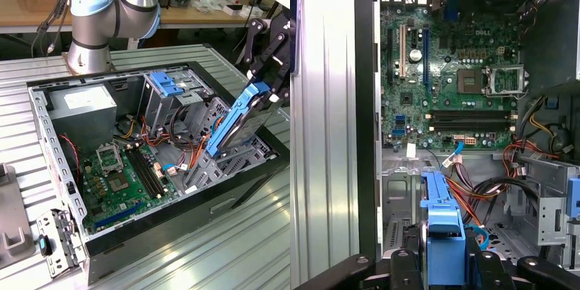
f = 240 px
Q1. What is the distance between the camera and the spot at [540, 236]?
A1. 0.302 m

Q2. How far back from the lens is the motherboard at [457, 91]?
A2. 0.423 m

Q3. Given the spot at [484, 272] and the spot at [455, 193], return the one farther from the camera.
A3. the spot at [455, 193]

